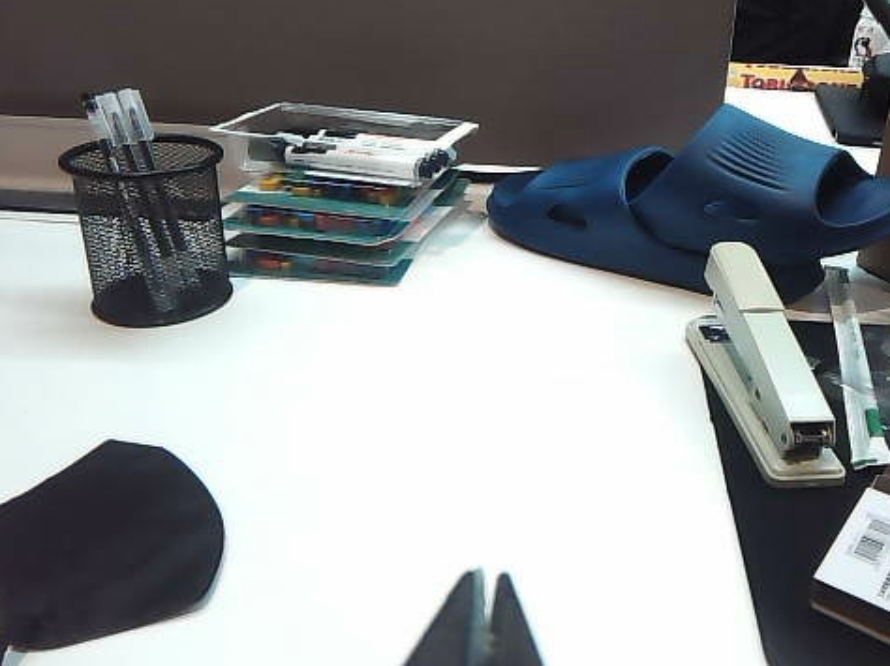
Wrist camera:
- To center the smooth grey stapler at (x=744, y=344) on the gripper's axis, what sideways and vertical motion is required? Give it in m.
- right: 0.098m, down: 0.192m
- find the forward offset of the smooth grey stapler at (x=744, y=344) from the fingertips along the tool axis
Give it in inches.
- around 11.9in
